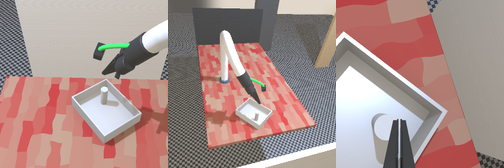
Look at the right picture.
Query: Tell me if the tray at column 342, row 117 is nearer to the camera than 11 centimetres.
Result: No.
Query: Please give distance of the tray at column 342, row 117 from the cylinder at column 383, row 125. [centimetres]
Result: Approximately 8.9 centimetres.
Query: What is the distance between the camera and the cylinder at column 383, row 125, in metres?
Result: Looks like 0.172 metres.
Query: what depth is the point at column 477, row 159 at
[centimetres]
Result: 28.3 centimetres.
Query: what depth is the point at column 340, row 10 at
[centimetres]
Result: About 25.2 centimetres from the camera.
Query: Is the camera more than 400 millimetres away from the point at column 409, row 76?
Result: No.
